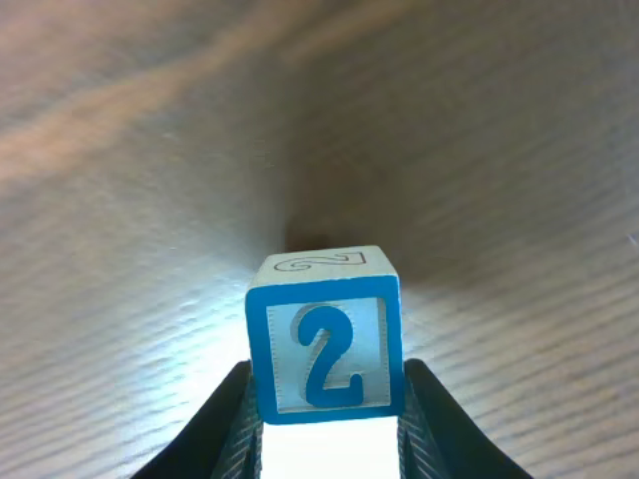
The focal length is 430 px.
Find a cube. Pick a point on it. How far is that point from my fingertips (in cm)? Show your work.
Where the fingertips would meet: pixel (322, 396), depth: about 9.5 cm
Cube: pixel (322, 305), depth: about 8.2 cm
Ahead = object depth - fingertip depth = 8.2 - 9.5 = -1.3 cm
Right of the fingertips: about 0.0 cm
Down from the fingertips: about -2.2 cm
Distance = sqrt(ahead^2 + right^2 + down^2) = sqrt((-1.3)^2 + 0.0^2 + (-2.2)^2) = 2.6 cm
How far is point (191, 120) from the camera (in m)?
0.116
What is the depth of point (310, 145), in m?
0.115
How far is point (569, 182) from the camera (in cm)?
11.2
